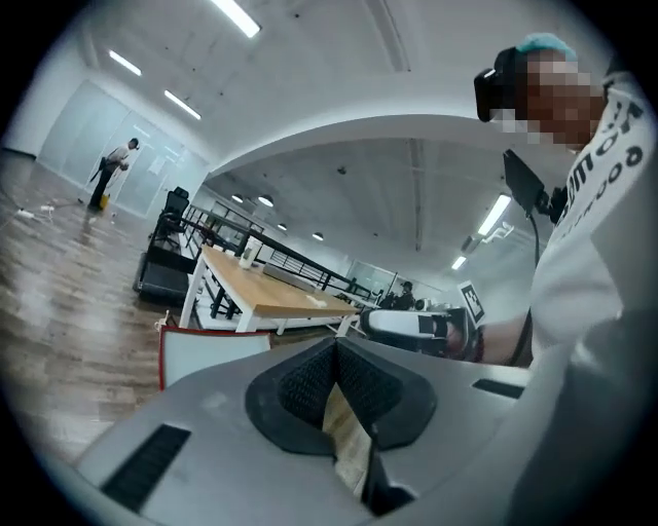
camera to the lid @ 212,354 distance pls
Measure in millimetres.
Around 344 mm.
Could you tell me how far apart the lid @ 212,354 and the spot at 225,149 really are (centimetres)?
My estimate is 576.0 cm.
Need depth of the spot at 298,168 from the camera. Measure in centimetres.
415.0 cm, roughly.
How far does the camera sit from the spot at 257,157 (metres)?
2.194 m.
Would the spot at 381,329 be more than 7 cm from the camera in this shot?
Yep
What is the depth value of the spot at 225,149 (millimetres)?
About 3620 mm from the camera.
